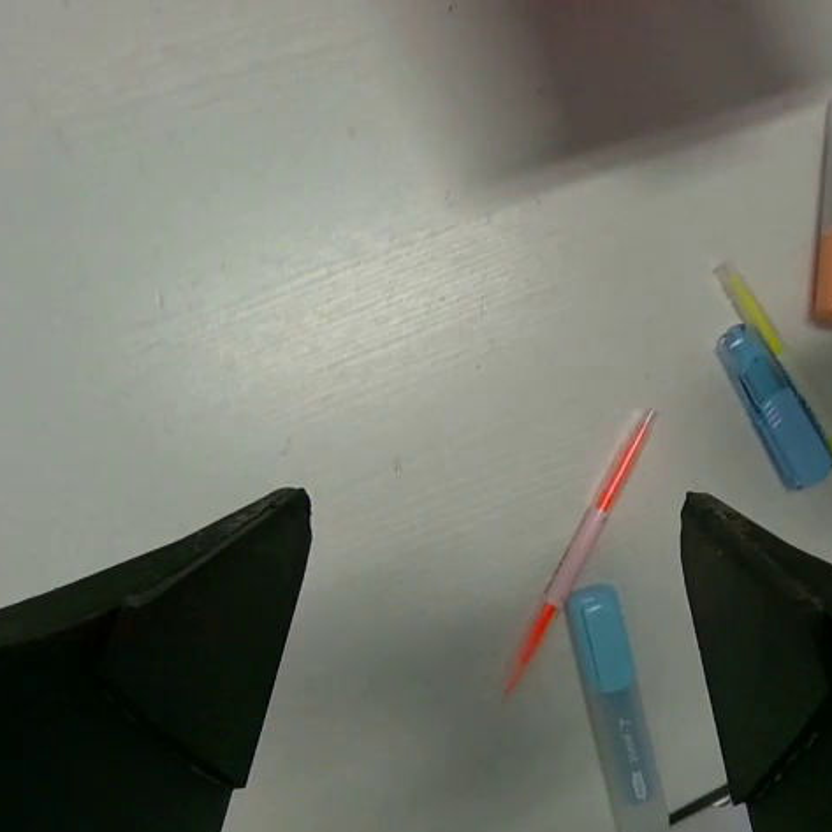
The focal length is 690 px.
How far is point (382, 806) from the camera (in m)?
0.301
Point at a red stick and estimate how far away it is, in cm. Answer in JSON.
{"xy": [583, 549], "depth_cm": 31.9}
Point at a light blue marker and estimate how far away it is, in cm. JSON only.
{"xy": [616, 704], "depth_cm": 30.9}
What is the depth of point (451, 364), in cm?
31.3
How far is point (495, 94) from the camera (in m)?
0.321
